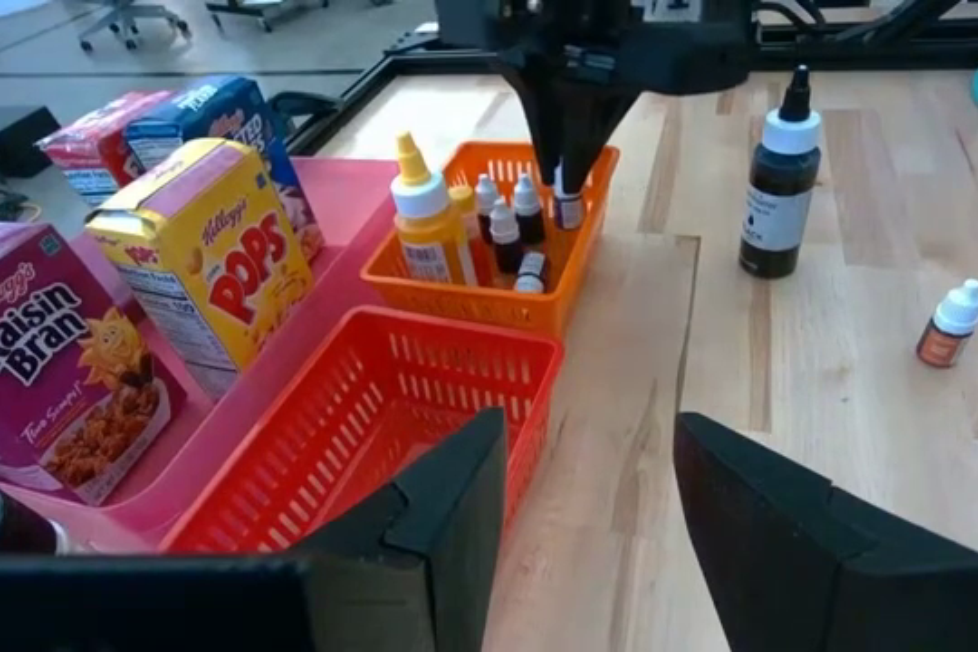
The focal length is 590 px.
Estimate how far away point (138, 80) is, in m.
3.15
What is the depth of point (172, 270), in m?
0.25
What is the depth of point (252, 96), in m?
0.36
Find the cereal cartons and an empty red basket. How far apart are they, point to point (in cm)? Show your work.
Cereal cartons: pixel (198, 254), depth ≈ 26.2 cm
Empty red basket: pixel (379, 426), depth ≈ 30.6 cm
Difference in the image plane ≈ 10.9 cm
Depth difference = 30.6 − 26.2 = 4.4 cm
Distance = √(difference in the image plane² + depth difference²) = √(10.9² + 4.4²) = 11.8 cm
